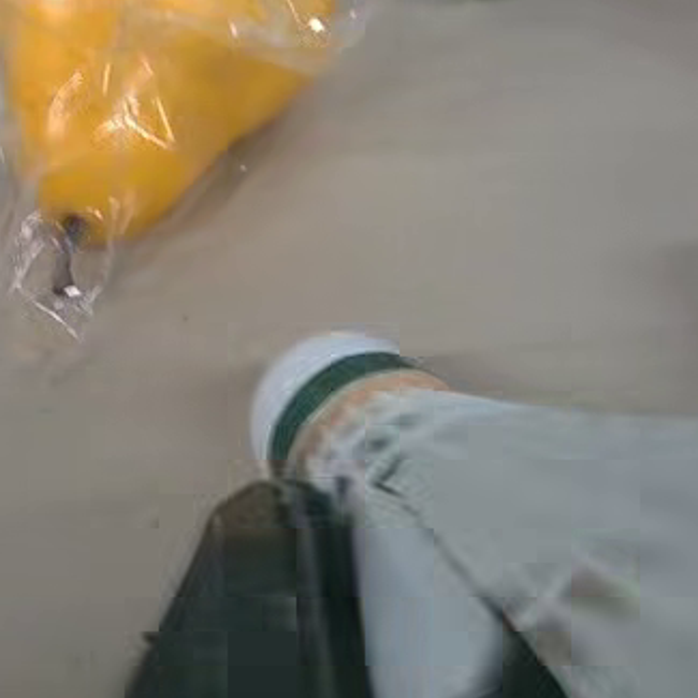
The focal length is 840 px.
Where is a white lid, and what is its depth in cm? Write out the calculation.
Location: (306, 359)
Endpoints: (251, 433), (361, 334)
Size in the image = sqrt((361 - 251)^2 + (433 - 334)^2) = 148 px
Real size: about 2.2 cm
Depth = focal length * real size / size in the image = 840 * 2.2 / 148 = 12.5 cm
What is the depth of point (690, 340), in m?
0.13
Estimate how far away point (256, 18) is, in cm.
16.7
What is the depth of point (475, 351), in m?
0.14
